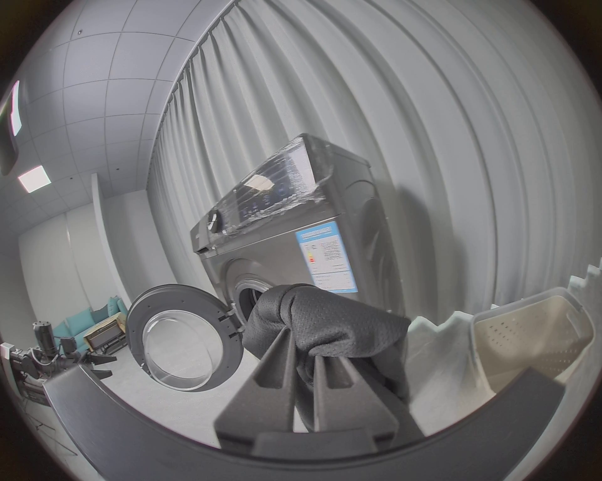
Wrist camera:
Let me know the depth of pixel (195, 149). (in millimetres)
1205 mm.
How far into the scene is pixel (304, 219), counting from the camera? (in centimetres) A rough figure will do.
About 24 cm from the camera.
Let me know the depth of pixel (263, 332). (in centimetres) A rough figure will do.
I'd say 9 cm.
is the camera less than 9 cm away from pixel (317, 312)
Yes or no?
Yes
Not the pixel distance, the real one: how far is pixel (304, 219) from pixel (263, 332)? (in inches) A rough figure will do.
Straight line: 7 in.
